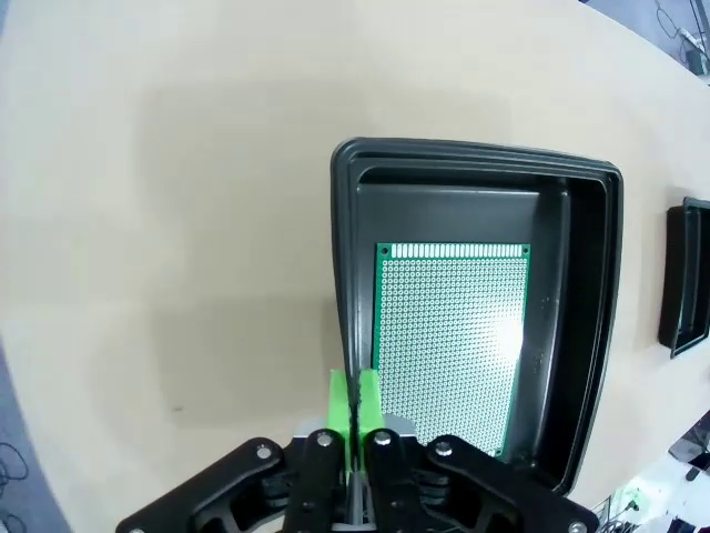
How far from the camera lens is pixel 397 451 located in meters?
0.099

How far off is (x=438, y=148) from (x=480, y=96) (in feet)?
0.561

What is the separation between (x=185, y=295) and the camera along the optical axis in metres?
0.208

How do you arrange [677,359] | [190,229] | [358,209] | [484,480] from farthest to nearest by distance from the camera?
[677,359] > [190,229] > [358,209] > [484,480]

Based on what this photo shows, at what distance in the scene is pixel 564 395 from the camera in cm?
17.2

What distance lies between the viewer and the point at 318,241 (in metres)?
0.230

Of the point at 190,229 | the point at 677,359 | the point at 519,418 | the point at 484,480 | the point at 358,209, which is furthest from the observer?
the point at 677,359

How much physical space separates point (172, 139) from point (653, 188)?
0.453 metres

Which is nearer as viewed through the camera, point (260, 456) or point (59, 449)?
point (260, 456)

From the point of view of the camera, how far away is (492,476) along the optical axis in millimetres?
87

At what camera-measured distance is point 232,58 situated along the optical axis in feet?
0.650

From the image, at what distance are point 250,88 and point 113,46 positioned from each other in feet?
0.291

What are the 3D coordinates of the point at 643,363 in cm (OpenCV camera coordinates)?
(34.2, 10.8, 37.8)

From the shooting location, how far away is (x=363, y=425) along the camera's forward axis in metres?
0.114

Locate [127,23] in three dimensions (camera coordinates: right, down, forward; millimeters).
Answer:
(-132, -144, 173)

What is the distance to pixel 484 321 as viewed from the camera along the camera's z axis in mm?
165

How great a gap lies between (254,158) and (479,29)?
192 millimetres

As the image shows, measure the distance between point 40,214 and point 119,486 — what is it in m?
0.178

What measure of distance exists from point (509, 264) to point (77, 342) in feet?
0.760

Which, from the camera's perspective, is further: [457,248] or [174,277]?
[174,277]

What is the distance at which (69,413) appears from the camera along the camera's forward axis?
0.190m

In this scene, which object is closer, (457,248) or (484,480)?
(484,480)

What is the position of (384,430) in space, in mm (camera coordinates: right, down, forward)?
(8, 45, 108)
